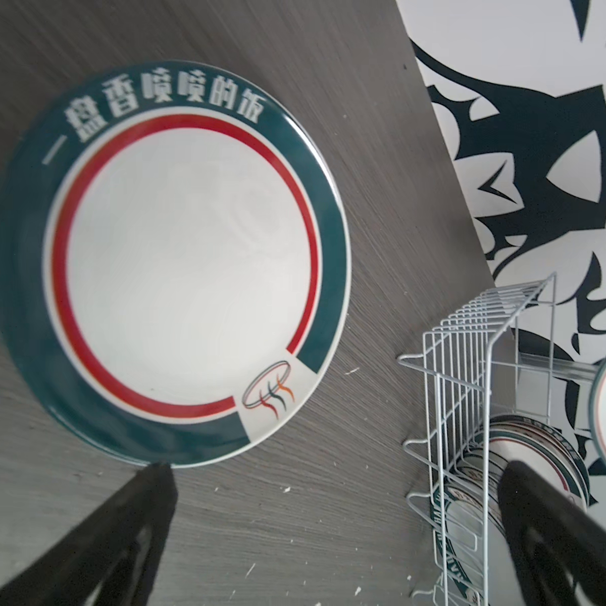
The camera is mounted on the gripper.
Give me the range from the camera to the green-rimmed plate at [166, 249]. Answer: Approx. 17.4 centimetres
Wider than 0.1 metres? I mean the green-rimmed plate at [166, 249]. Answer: Yes
